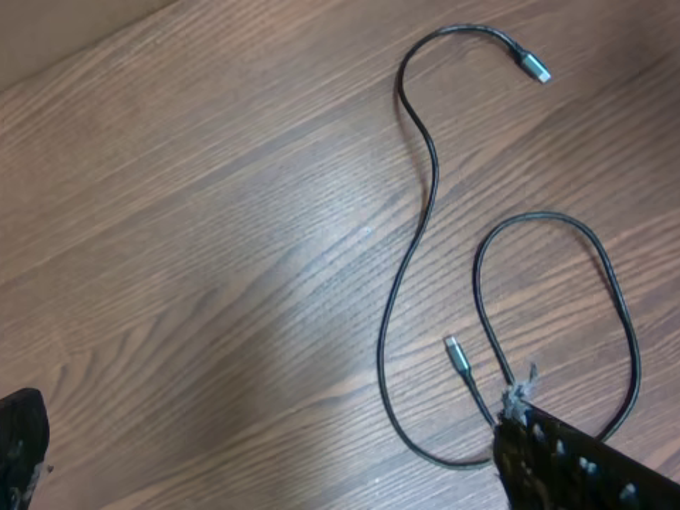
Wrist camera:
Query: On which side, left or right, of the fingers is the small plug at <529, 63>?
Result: Right
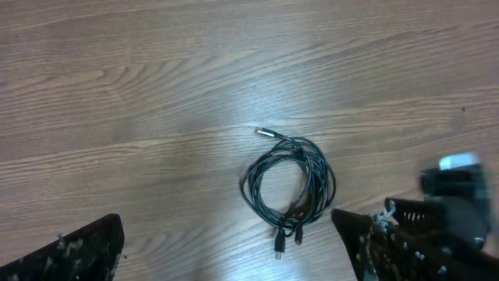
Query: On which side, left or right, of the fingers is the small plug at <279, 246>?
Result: Right
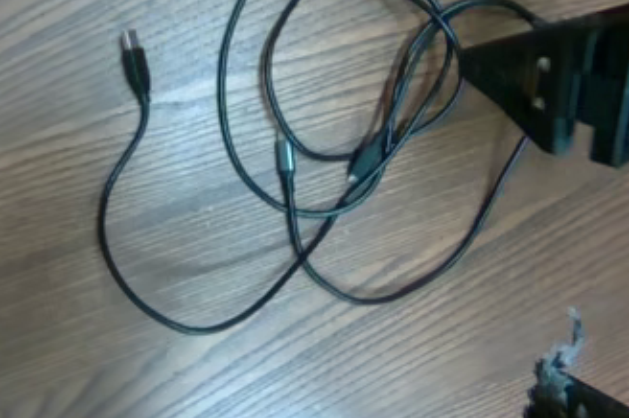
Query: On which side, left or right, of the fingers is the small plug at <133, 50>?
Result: Left
